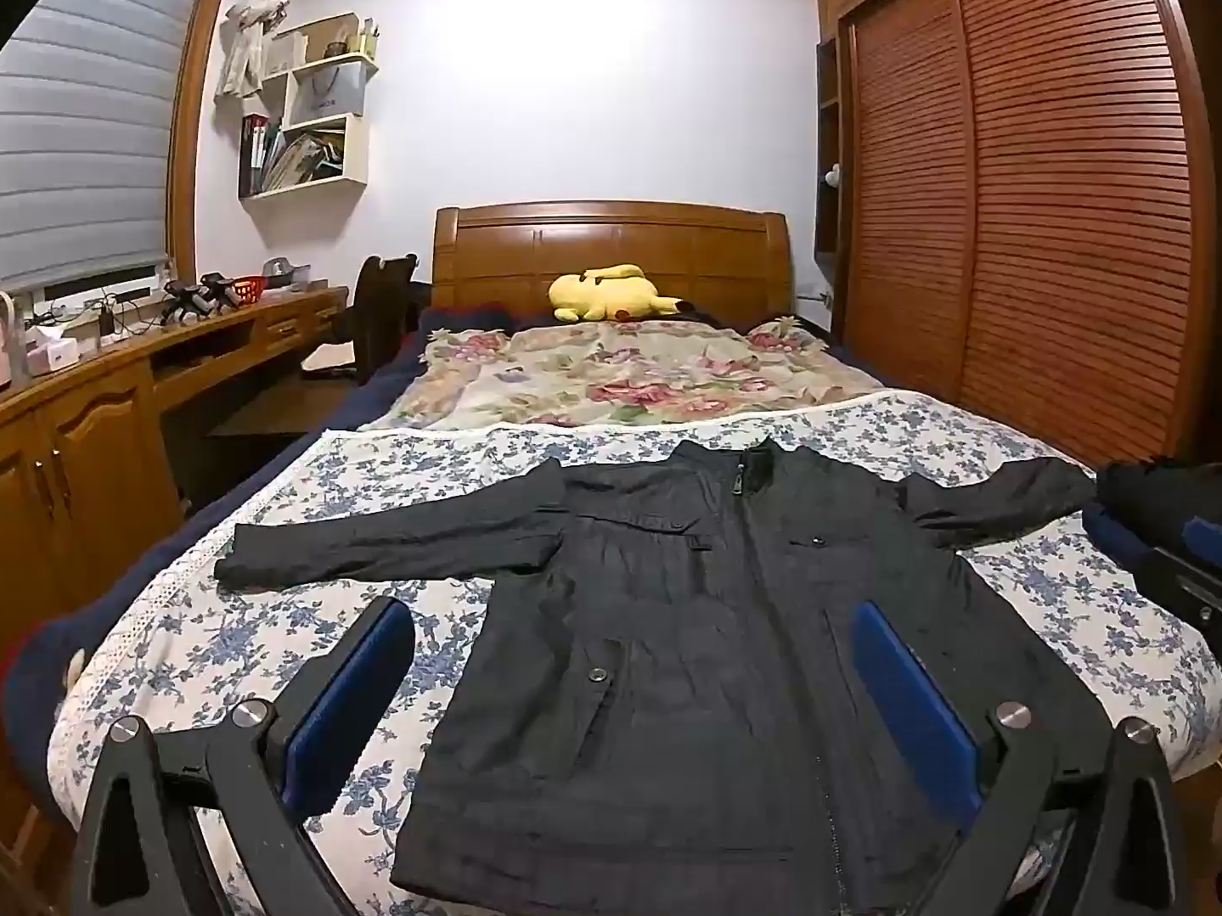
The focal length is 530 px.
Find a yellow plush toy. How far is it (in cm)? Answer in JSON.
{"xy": [613, 293], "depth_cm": 176.6}
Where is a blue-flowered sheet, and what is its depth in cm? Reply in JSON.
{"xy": [218, 651], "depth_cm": 35.3}
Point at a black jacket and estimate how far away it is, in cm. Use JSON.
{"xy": [687, 651], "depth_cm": 40.7}
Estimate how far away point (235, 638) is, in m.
0.375
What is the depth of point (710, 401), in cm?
112.3
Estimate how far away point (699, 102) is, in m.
1.797
